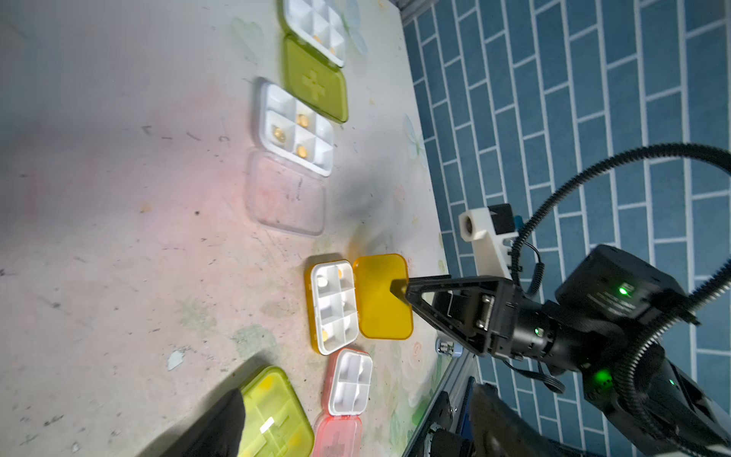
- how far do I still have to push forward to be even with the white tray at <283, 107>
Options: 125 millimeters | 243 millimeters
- 243 millimeters
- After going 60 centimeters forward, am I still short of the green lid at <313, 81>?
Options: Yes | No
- No
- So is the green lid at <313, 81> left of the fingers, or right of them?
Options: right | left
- left
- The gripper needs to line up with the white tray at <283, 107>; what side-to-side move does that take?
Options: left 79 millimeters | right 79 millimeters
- left 79 millimeters
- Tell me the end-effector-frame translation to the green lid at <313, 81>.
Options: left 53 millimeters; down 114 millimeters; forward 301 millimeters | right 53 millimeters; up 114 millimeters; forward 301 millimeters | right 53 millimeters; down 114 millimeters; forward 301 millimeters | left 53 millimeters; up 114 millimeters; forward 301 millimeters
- left 53 millimeters; up 114 millimeters; forward 301 millimeters
